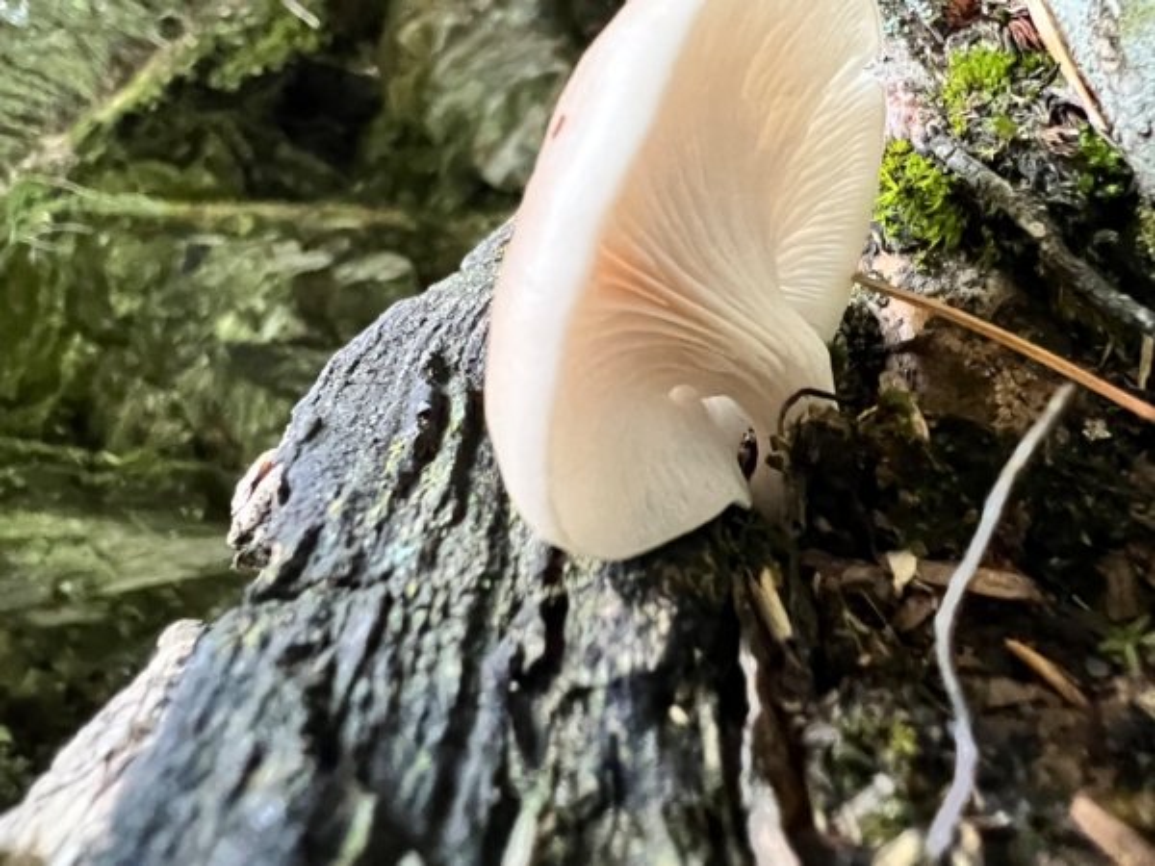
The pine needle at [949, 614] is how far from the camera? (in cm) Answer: 17.0 centimetres
